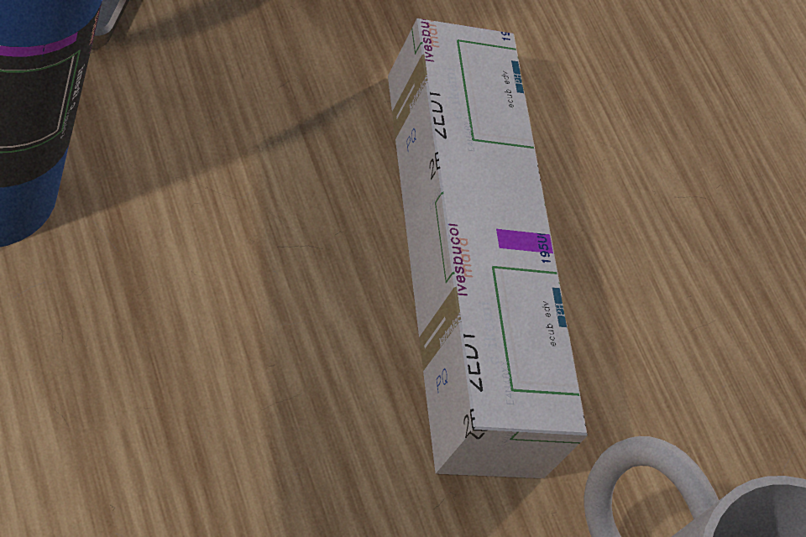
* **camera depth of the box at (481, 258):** 53.0 cm
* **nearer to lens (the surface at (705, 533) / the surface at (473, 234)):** the surface at (705, 533)
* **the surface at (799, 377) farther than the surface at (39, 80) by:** 17.1 cm
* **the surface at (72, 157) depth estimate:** 54.2 cm
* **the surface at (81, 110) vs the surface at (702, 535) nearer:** the surface at (702, 535)
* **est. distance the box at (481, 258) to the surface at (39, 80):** 18.1 cm
